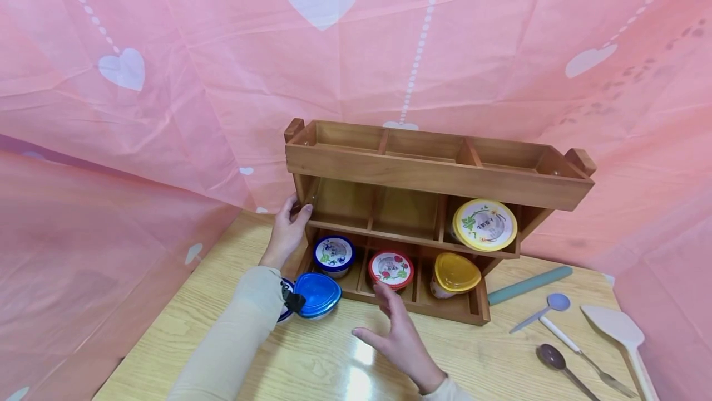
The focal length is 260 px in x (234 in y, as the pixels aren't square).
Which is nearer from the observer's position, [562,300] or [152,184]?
[152,184]

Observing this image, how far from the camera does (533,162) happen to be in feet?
1.435

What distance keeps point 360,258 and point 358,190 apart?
8.15 inches

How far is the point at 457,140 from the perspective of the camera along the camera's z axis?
437 millimetres

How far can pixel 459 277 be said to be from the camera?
0.547 meters

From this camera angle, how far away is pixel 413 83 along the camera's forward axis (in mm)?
375

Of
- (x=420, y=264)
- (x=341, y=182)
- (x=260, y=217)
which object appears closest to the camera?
(x=341, y=182)

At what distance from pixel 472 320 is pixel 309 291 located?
0.353 m

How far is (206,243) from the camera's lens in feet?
2.229

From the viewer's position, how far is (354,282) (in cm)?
63.3

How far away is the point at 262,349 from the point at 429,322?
14.26 inches

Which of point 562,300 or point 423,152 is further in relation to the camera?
point 562,300

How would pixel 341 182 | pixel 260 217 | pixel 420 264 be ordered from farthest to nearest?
pixel 260 217, pixel 420 264, pixel 341 182

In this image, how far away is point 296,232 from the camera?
1.578ft

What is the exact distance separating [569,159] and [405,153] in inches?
9.24

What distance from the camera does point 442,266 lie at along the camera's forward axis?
0.556 m

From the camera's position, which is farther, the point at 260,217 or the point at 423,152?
the point at 260,217

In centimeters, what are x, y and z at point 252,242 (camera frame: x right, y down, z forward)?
(-25.9, 12.8, 72.3)

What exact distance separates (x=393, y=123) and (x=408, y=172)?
132 millimetres

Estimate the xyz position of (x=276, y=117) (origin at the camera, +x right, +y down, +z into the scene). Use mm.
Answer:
(-127, -166, 473)

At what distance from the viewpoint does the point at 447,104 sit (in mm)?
393

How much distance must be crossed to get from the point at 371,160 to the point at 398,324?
278mm

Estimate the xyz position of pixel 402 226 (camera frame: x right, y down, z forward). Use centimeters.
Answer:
(11.2, 5.8, 53.2)
